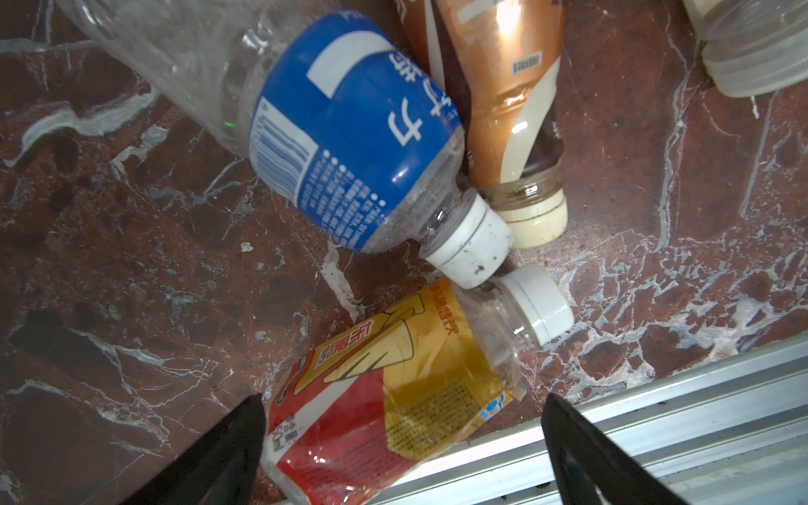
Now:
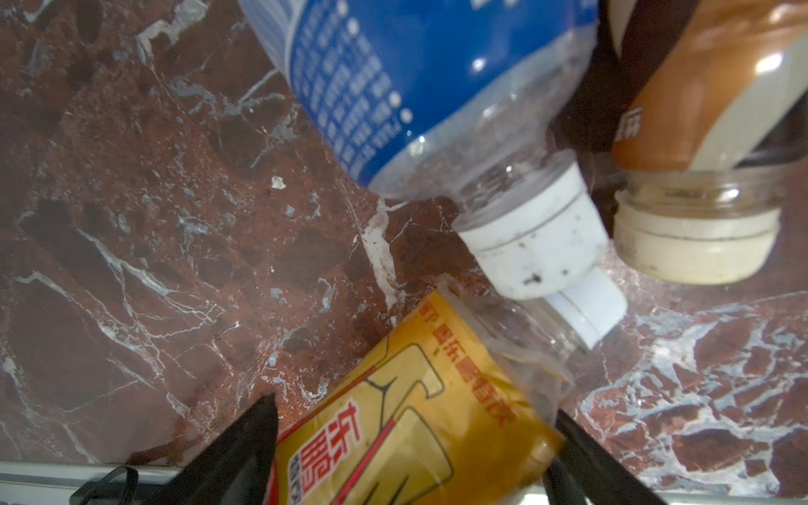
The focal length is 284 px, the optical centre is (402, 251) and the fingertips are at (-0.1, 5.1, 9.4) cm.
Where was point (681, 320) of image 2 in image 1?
[555, 272]
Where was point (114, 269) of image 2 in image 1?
[109, 355]
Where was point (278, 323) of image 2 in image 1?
[267, 360]
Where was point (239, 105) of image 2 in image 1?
[205, 196]
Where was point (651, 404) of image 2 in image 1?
[557, 338]
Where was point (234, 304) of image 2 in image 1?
[226, 355]
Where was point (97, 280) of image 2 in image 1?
[93, 370]
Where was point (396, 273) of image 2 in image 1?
[353, 292]
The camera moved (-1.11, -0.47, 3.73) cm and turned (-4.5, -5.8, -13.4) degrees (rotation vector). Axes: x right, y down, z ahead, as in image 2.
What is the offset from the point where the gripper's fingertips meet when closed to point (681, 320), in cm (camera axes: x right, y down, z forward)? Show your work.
Match in image 1: (555, 272)
Lens distortion: small
Without the rotation = (555, 272) rotated by (4.5, 5.8, 13.4) degrees = (586, 291)
Parallax in x = 586 − 681 = -95 px
Pixels from centre = 586 − 402 = 184 px
Depth = (focal length × move right − pixels from centre × move ahead) ÷ parallax = (284 × (-1.11) − 184 × 3.73) ÷ (-95) = (-315.24 − 686.32) ÷ (-95) = -1001.56 ÷ (-95) = 10.5 cm
Right of the camera ≈ 10.3 cm
Down from the camera ≈ 2.4 cm
Offset = (right, down, depth) − fingertips = (10.3, 2.4, 10.5) − (-0.1, 5.1, 9.4) = (10.4, -2.7, 1.1) cm
Between the fingers? no
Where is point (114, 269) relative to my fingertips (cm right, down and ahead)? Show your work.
Match in image 1: (109, 355)
Lens distortion: small
Without the rotation = (109, 355) rotated by (4.5, 5.8, 13.4) degrees = (155, 263)
Parallax in x = 155 − 114 = 41 px
Pixels from centre = 155 − 402 = -247 px
Depth = (focal length × move right − pixels from centre × move ahead) ÷ parallax = (284 × (-1.11) − (-247) × 3.73) ÷ 41 = (-315.24 − (-921.31)) ÷ 41 = 606.07 ÷ 41 = 14.8 cm
Right of the camera = (x − centre x) × depth ÷ focal length = (114 − 402) × 14.8 ÷ 284 = -15.0 cm
Down from the camera = (y − centre y) × depth ÷ focal length = (269 − 251) × 14.8 ÷ 284 = 0.9 cm
Offset = (right, down, depth) − fingertips = (-15.0, 0.9, 14.8) − (-0.1, 5.1, 9.4) = (-14.9, -4.2, 5.4) cm
Between the fingers? no
